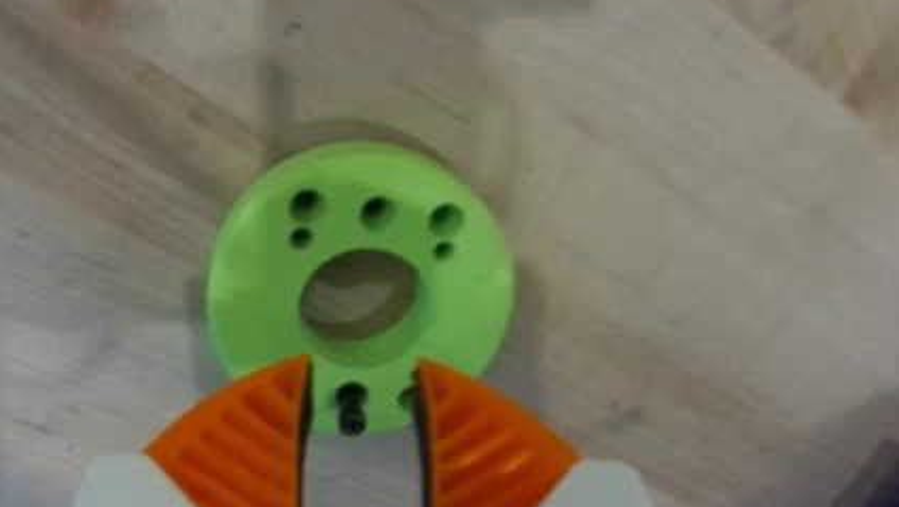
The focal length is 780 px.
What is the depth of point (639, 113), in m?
0.227
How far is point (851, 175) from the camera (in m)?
0.245
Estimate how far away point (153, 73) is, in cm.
20.6
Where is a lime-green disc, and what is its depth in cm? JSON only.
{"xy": [357, 196], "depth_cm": 20.6}
